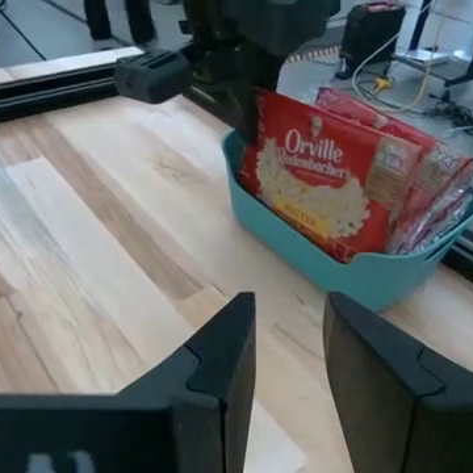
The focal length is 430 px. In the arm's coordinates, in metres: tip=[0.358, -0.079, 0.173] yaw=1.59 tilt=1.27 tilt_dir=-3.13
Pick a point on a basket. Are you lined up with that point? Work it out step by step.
Basket: at (379, 277)
Going straight down, the gripper lands: below the picture
Offset right in the picture ≈ 0.086 m
Offset up in the picture ≈ 0.150 m
Picture right, in the arm's axes = (cos(yaw), sin(yaw)) = (cos(1.59), sin(1.59)) = (-0.019, 1.000)
Picture up, in the arm's axes = (-sin(yaw), cos(yaw)) = (-1.000, -0.019)
Move = offset right * picture right + offset up * picture up = 0.086 * (-0.019, 1.000) + 0.150 * (-1.000, -0.019) = (-0.152, 0.083) m
Goal = tip + move = (0.358, -0.079) + (-0.152, 0.083) = (0.206, 0.004) m
Length of the move = sqrt((-0.152)^2 + 0.083^2) = 0.173 m
Lined up (within 0.02 m)? 0.173 >= 0.02, so no
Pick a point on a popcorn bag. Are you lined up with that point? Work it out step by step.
Popcorn bag: at (326, 171)
Going straight down, the gripper lands: below the picture
Offset right in the picture ≈ 0.047 m
Offset up in the picture ≈ 0.206 m
Picture right, in the arm's axes = (cos(yaw), sin(yaw)) = (cos(1.59), sin(1.59)) = (-0.019, 1.000)
Picture up, in the arm's axes = (-sin(yaw), cos(yaw)) = (-1.000, -0.019)
Move = offset right * picture right + offset up * picture up = 0.047 * (-0.019, 1.000) + 0.206 * (-1.000, -0.019) = (-0.207, 0.043) m
Goal = tip + move = (0.358, -0.079) + (-0.207, 0.043) = (0.151, -0.036) m
Length of the move = sqrt((-0.207)^2 + 0.043^2) = 0.211 m
Lined up (within 0.02 m)? 0.211 >= 0.02, so no
